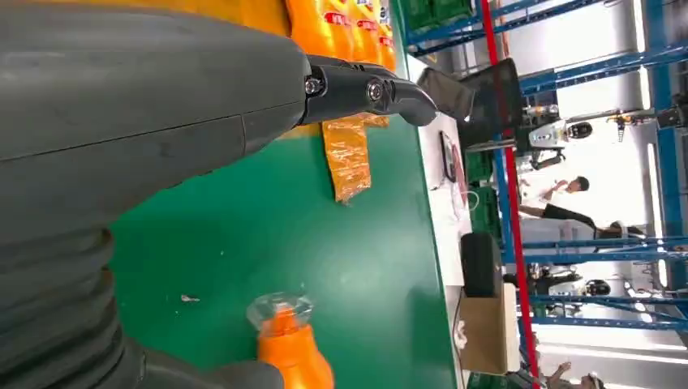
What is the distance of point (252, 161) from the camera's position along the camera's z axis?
37.1 centimetres

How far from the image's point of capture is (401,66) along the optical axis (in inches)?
33.28

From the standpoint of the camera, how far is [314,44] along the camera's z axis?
0.423 m
